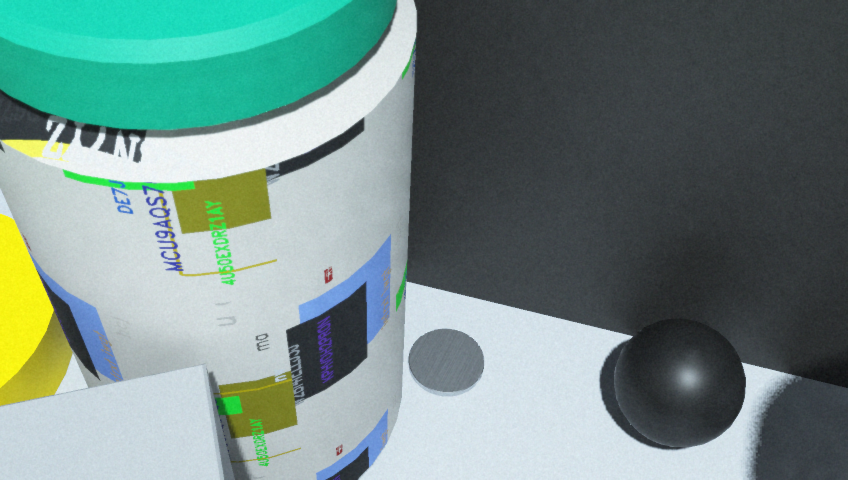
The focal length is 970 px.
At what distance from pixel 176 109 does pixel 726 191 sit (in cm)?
13.0

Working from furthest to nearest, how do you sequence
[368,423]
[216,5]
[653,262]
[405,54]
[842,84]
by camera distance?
[653,262]
[368,423]
[842,84]
[405,54]
[216,5]

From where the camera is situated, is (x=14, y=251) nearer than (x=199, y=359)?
No

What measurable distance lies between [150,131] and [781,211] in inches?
5.52

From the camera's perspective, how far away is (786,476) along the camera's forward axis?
0.233 meters

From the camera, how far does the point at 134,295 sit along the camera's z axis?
0.150m

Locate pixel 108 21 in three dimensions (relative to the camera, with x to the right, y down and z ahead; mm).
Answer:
(-39, -27, 119)

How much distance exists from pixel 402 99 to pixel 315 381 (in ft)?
0.191

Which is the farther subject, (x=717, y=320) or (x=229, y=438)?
(x=717, y=320)

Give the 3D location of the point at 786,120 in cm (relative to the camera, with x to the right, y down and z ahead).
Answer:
(7.2, -2.4, 19.2)

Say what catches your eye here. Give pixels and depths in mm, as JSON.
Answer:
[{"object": "coin", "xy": [446, 362], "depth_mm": 247}]

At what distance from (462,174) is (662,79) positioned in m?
0.055

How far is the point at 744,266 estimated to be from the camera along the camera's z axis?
22.6 centimetres

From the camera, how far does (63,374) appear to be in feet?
0.794

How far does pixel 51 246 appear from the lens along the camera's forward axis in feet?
0.488

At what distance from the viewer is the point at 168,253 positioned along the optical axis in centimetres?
14.1

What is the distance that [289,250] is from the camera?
14.7 centimetres

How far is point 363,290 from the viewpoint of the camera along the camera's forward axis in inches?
6.69
